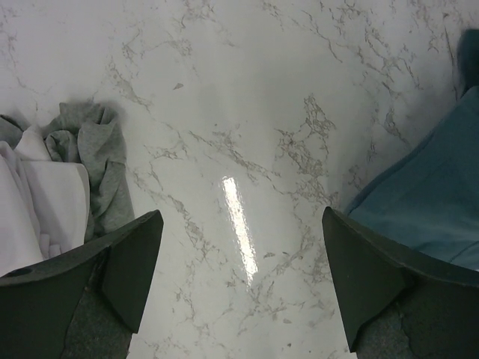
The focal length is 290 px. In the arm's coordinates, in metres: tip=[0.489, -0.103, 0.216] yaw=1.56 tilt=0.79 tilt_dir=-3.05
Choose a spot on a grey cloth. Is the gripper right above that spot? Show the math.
Grey cloth: pixel (93, 149)
Going straight down, the gripper lands at: (260, 180)
Gap right in the image ~ -0.177 m
Gap up in the image ~ 0.037 m
Image right, in the arm's axes = (cos(yaw), sin(yaw)) = (cos(1.56), sin(1.56)) = (0.011, 1.000)
Image up, in the arm's axes = (-sin(yaw), cos(yaw)) = (-1.000, 0.011)
Move = gap right * image right + gap up * image up = -0.177 * (0.011, 1.000) + 0.037 * (-1.000, 0.011) = (-0.039, -0.177) m
Target = tip + move = (0.489, -0.103) + (-0.039, -0.177) = (0.450, -0.280) m
Distance to move = sqrt((-0.039)**2 + (-0.177)**2) = 0.181 m
Lined up (within 0.02 m)? 0.181 >= 0.02, so no
